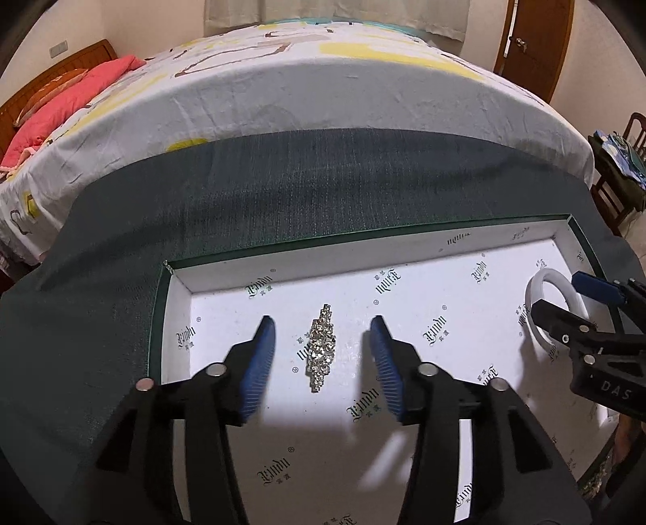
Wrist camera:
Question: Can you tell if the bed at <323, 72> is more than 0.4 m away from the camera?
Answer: nope

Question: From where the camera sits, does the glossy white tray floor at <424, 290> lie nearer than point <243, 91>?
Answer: yep

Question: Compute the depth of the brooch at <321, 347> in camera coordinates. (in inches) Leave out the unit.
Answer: 4.9

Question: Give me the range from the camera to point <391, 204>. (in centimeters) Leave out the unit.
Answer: 20.2

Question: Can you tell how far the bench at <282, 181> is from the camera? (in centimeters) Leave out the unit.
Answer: 21.6

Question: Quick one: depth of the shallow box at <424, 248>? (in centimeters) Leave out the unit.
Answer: 14.4

